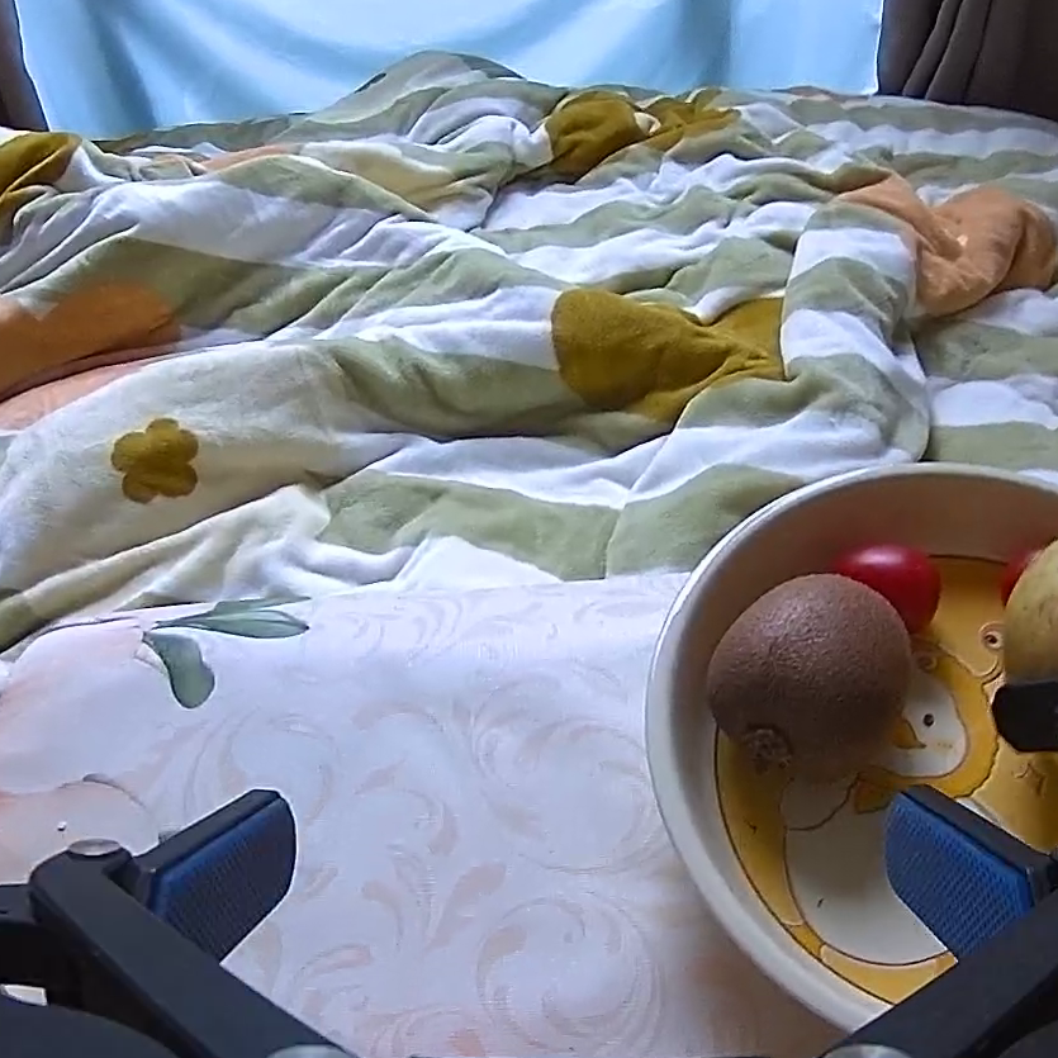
If the bowl seen at (782, 857) were shoved to the left across the picture, would it head toward the middle or the edge? -> the middle
Starting from the centre of the picture, which direction leads toward the kiwi seen at (811, 673), right or left? -> right
